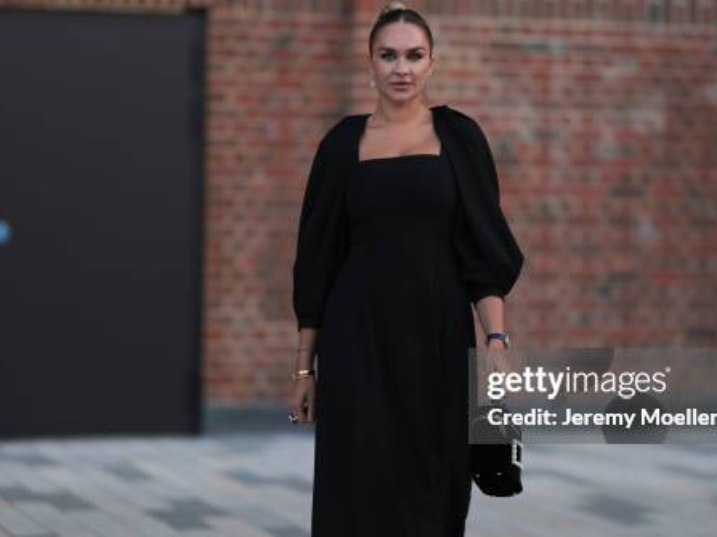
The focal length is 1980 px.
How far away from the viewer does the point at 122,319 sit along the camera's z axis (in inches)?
496

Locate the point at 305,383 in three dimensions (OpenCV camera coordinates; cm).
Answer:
(-16, 34, 589)

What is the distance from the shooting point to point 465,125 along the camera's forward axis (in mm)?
5872

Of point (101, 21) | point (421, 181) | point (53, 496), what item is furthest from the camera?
point (101, 21)

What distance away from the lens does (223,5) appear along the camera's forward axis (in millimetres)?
12737

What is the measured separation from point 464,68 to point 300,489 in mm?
3630

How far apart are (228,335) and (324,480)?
23.3 ft

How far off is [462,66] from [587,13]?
968 millimetres

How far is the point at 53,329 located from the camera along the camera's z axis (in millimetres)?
12464

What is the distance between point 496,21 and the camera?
1311 centimetres

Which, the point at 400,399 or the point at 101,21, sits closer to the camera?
the point at 400,399

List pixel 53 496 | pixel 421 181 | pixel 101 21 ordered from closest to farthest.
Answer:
pixel 421 181, pixel 53 496, pixel 101 21

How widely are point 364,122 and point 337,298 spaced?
21.0 inches

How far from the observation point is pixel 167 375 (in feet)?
41.7

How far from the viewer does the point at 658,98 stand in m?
13.4

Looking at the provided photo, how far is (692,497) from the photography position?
10.5m

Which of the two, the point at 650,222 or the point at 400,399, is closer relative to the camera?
the point at 400,399

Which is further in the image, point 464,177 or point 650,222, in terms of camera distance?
point 650,222

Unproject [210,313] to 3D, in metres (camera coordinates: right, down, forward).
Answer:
(-0.95, 0.29, 12.81)

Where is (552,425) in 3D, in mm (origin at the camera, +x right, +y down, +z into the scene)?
(1281, 1038, 13048)

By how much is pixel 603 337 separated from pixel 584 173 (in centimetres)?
111

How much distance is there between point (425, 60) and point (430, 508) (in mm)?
1305

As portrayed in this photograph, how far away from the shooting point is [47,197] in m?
12.4
